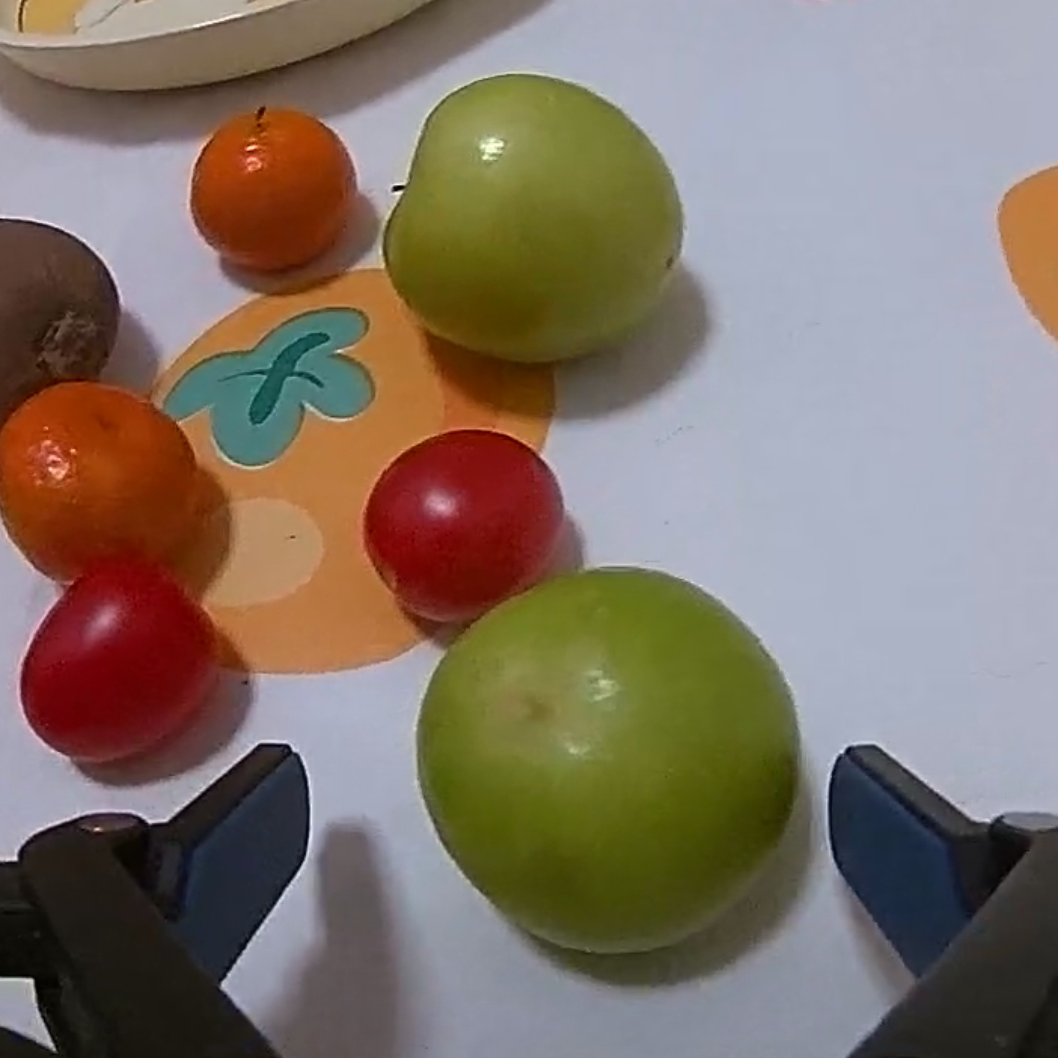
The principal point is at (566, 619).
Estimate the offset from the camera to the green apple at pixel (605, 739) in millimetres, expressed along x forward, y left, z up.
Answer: (135, -6, -28)
